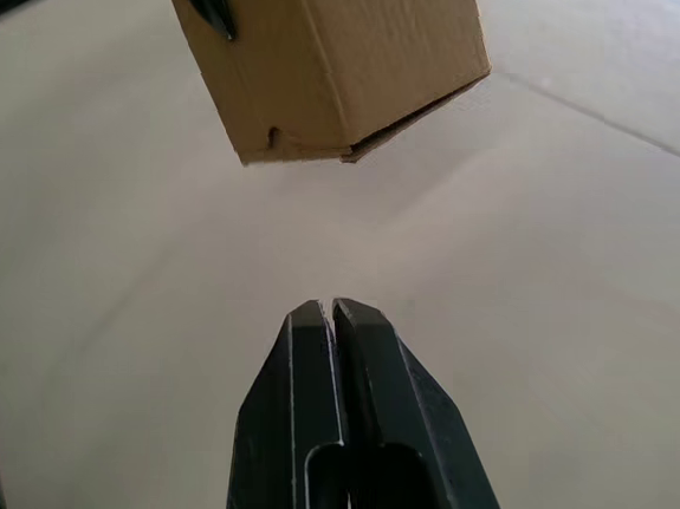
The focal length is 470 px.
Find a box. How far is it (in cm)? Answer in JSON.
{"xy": [318, 77], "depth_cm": 15.3}
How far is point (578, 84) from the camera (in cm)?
26.2
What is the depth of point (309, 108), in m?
0.166
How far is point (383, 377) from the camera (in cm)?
6.8
